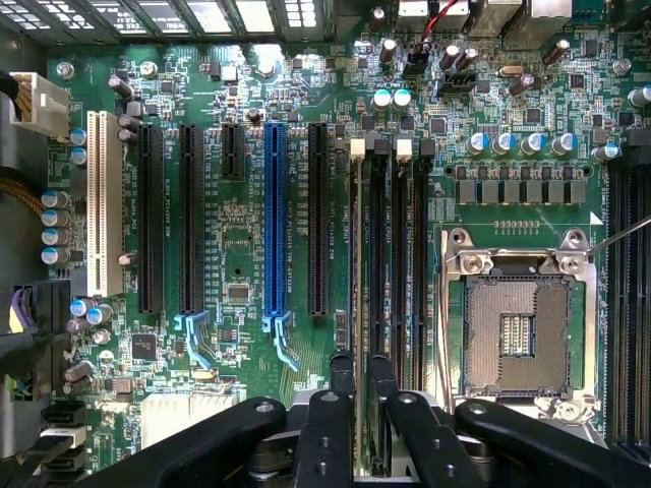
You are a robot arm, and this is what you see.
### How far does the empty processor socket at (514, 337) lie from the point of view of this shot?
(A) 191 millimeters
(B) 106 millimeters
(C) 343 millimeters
(A)

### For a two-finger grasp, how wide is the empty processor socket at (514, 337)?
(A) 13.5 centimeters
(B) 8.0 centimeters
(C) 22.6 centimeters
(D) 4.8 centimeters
(D)

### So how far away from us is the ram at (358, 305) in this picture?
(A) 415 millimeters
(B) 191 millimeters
(B)

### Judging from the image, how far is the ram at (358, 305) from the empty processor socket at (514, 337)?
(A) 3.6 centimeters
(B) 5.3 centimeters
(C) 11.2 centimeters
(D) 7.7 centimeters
(D)

